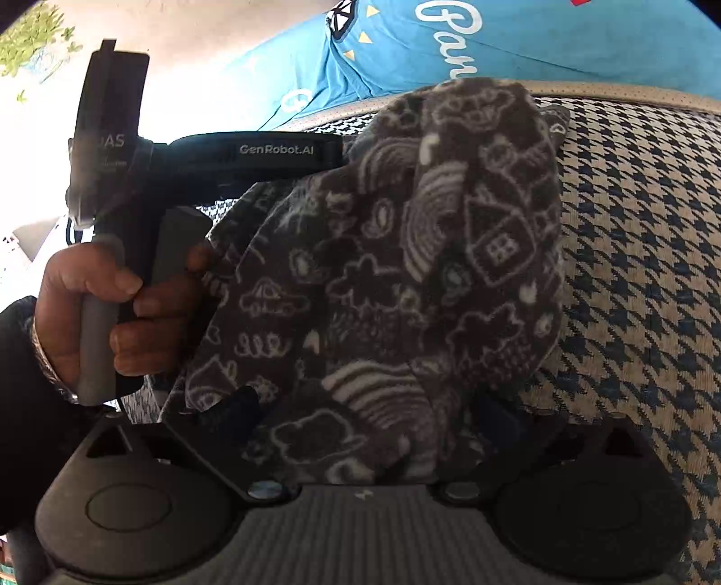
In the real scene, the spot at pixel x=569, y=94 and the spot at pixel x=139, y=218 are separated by 42cm, point to point.
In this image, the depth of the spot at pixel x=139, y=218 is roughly 14cm.
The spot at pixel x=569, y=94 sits 27cm from the camera.
